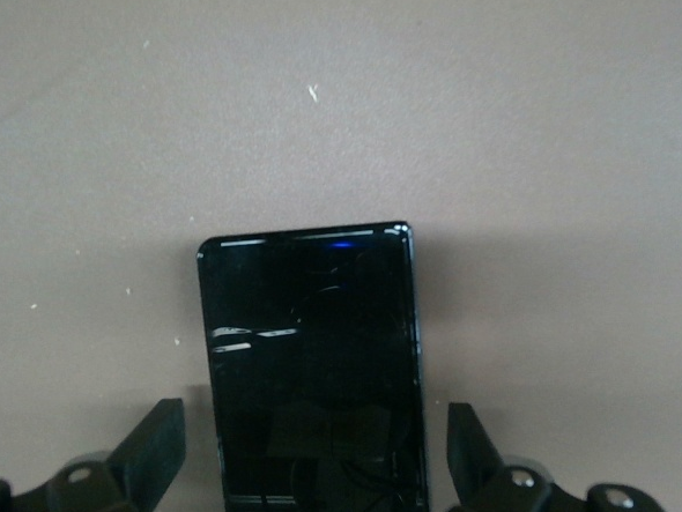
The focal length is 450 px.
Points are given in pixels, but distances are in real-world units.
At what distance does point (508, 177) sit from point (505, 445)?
95 millimetres

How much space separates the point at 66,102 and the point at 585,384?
20.5 cm

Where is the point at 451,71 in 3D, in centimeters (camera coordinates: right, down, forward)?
(3.7, -6.2, 14.8)

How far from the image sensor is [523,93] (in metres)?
0.148

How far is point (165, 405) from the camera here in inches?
5.61

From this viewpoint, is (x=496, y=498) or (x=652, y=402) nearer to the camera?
(x=496, y=498)

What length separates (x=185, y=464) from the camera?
163 mm

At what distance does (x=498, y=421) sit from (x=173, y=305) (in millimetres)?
122

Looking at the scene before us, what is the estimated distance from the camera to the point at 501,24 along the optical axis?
0.146 meters

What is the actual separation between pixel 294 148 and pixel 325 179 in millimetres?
15

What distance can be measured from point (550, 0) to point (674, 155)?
6.7cm

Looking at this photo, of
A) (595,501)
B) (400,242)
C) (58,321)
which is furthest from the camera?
(58,321)

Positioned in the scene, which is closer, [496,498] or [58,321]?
[496,498]

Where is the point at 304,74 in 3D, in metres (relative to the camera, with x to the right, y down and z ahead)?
(-0.012, -0.061, 0.149)

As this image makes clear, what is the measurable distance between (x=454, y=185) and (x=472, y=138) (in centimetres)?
1.7

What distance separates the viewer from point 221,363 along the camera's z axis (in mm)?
145

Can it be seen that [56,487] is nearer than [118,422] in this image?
Yes

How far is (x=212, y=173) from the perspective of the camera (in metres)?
0.153

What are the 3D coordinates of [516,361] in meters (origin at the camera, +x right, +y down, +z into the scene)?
(0.062, 0.037, 0.157)

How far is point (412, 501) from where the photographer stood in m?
0.147

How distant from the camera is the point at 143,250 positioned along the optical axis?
15.6 cm

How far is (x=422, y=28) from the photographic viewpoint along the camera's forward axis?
147 mm

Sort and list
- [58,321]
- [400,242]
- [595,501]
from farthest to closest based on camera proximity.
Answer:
1. [58,321]
2. [400,242]
3. [595,501]
